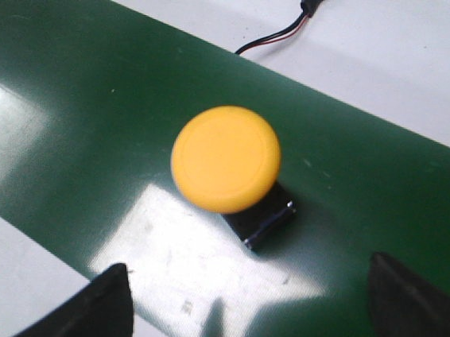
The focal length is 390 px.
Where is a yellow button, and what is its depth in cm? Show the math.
Pixel: (226, 151)
Edge pixels: (187, 198), (265, 120)
Apparent size = sqrt((265 - 187)**2 + (198 - 120)**2) = 110 px
Real size ~ 3.6 cm
Distance from the camera = focal length * real size / apparent size = 390 * 3.6 / 110 = 12.8 cm
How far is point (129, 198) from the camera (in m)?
0.213
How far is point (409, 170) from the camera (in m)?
0.197
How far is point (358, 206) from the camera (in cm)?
19.5
